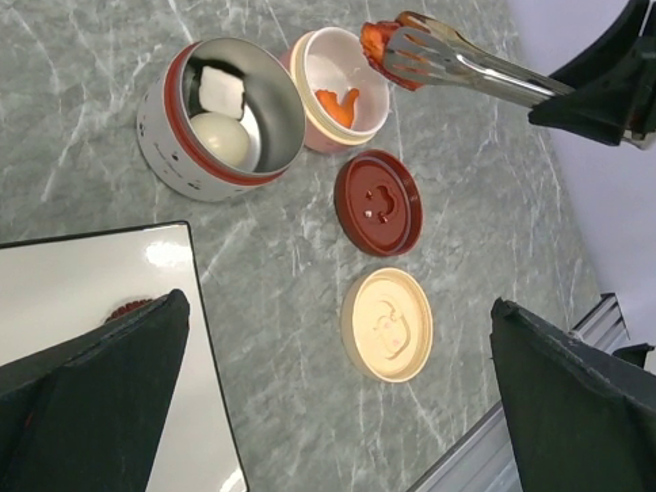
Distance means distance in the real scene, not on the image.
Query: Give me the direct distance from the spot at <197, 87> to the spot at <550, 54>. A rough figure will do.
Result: 72 cm
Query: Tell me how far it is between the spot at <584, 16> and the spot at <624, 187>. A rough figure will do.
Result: 29 cm
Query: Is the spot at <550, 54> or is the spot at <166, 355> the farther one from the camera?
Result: the spot at <550, 54>
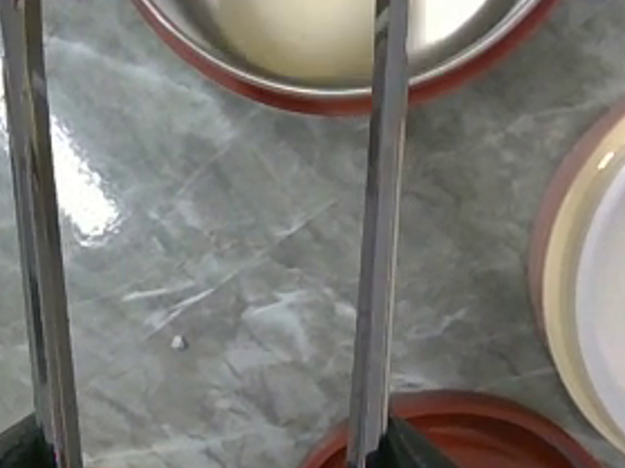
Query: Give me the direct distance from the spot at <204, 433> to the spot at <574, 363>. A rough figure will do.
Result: 13 cm
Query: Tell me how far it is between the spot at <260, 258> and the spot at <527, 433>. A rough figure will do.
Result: 10 cm
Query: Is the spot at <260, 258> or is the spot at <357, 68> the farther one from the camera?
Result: the spot at <260, 258>
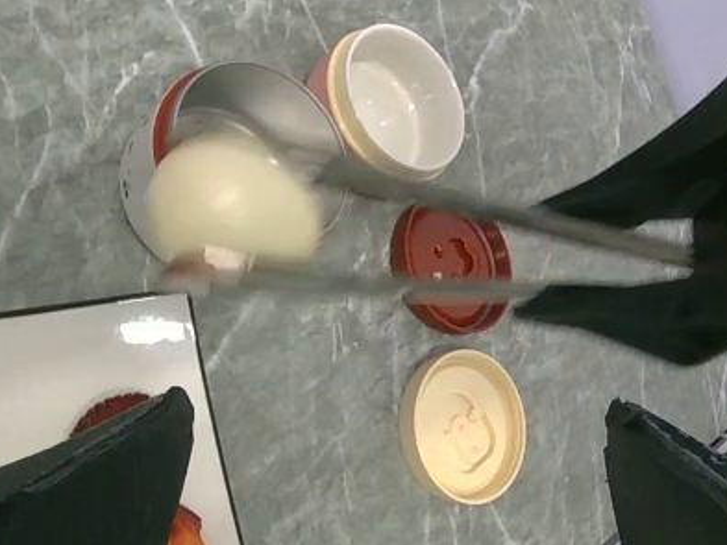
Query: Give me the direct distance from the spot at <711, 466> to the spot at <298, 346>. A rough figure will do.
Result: 40 cm
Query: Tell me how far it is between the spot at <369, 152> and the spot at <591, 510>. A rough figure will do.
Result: 38 cm
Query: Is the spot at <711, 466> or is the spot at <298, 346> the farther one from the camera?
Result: the spot at <298, 346>
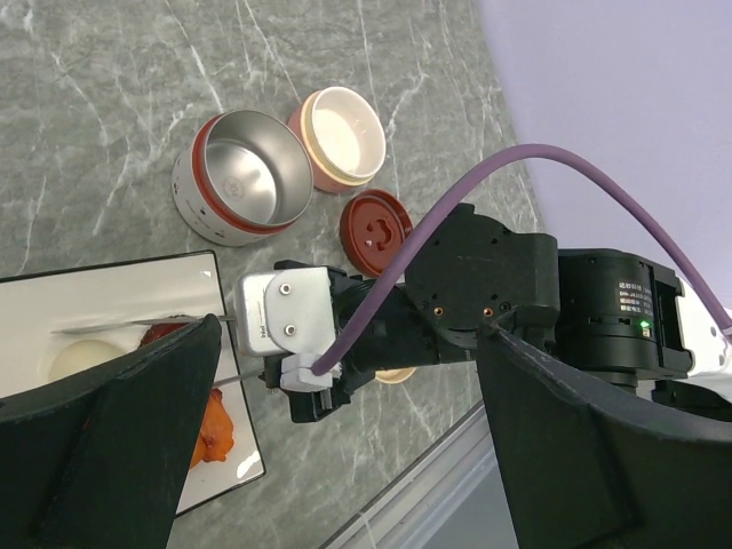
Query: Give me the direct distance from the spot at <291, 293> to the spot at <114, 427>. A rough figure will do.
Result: 13 cm
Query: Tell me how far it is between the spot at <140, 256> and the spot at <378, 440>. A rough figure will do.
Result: 34 cm
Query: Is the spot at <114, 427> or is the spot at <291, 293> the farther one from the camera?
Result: the spot at <291, 293>
